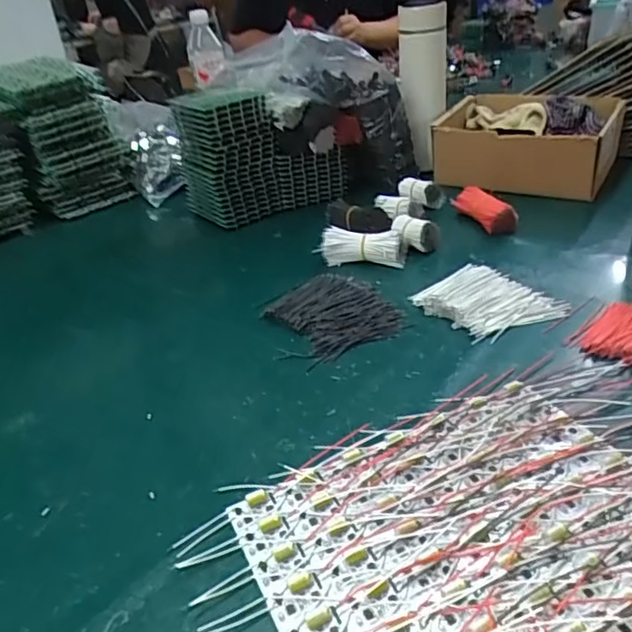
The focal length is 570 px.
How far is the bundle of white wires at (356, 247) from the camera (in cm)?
63.6
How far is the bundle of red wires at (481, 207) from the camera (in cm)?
69.5
